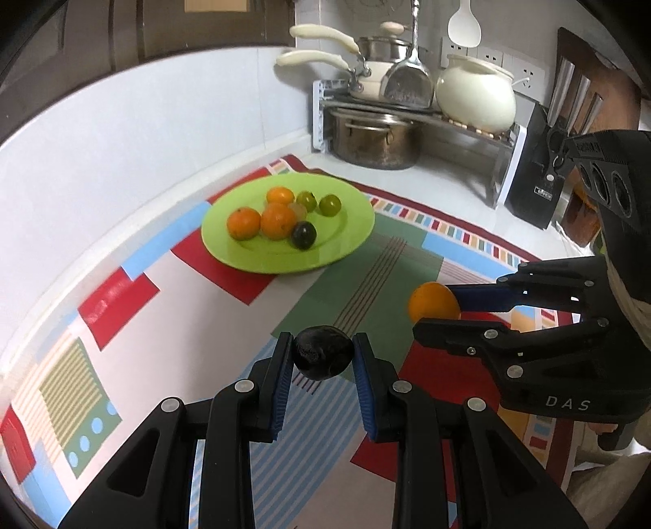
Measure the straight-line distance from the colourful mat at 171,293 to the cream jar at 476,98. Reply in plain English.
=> The colourful mat at 171,293 and the cream jar at 476,98 sit about 50.4 centimetres from each other.
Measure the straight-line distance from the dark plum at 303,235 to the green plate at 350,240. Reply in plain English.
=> The dark plum at 303,235 and the green plate at 350,240 sit about 5.1 centimetres from each other.
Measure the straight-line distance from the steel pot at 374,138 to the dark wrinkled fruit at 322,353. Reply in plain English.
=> The steel pot at 374,138 and the dark wrinkled fruit at 322,353 sit about 42.0 centimetres from each other.
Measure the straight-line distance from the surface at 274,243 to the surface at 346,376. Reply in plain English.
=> The surface at 274,243 and the surface at 346,376 sit about 17.0 centimetres from each other.
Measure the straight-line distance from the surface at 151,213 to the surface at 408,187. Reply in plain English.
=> The surface at 151,213 and the surface at 408,187 sit about 40.8 centimetres from each other.
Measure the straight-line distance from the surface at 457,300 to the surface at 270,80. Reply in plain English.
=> The surface at 457,300 and the surface at 270,80 sit about 43.9 centimetres from each other.
